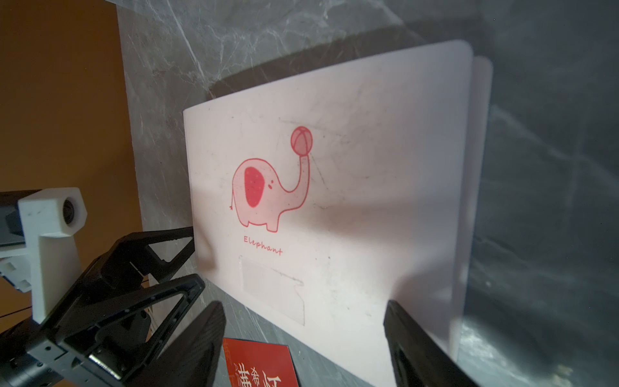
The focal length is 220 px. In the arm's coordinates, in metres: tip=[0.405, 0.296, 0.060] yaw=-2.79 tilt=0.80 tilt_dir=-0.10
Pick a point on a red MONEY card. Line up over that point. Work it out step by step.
Red MONEY card: at (259, 363)
Where the gripper would land: (341, 284)
Error right in the picture ~ -0.105 m
Error up in the picture ~ -0.130 m
Picture right, in the arm's axes = (cos(yaw), sin(yaw)) = (cos(-2.79), sin(-2.79)) = (-0.939, -0.344)
Picture up, in the arm's axes = (-sin(yaw), cos(yaw)) = (0.344, -0.939)
Move = error right * picture right + error up * picture up = -0.105 * (-0.939, -0.344) + (-0.130) * (0.344, -0.939) = (0.054, 0.158) m
Target = tip + move = (0.405, 0.296) + (0.054, 0.158) = (0.459, 0.454) m
Length of the move = sqrt(0.054**2 + 0.158**2) = 0.167 m
Already lined up (within 0.02 m)? 0.167 >= 0.02, so no
